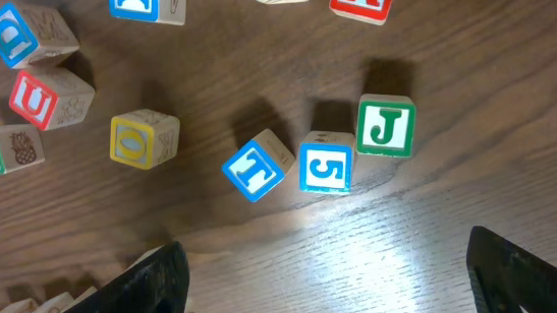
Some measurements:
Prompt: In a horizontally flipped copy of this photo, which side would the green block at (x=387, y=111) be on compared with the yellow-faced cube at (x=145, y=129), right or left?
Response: left

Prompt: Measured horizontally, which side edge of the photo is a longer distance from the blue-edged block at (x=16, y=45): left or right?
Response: right

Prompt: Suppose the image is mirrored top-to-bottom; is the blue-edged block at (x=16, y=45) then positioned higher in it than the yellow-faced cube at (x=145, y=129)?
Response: no

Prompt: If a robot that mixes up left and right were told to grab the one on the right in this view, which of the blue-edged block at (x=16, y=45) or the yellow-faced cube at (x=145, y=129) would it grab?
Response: the blue-edged block

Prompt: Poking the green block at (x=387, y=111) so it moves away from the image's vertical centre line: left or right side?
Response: left

